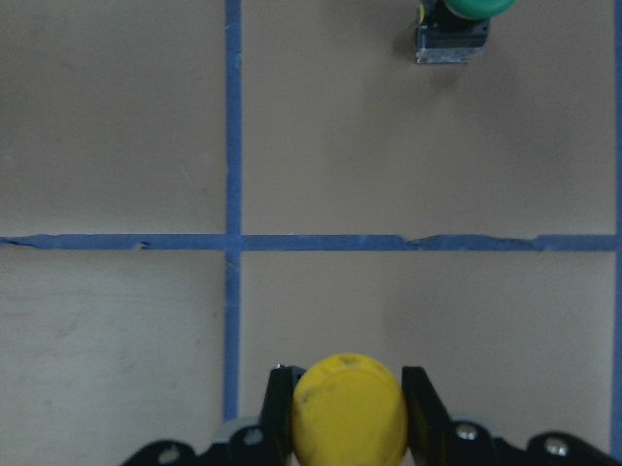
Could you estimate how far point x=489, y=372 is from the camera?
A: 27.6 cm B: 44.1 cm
A
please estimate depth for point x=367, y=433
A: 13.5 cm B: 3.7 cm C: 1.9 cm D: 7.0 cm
A
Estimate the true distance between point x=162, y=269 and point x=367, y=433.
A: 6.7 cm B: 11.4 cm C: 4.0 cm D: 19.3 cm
D
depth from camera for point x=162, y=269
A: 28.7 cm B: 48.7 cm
A
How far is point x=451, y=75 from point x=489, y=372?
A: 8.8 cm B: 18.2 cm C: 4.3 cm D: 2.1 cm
B
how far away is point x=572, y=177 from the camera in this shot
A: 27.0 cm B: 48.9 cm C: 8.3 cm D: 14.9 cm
A
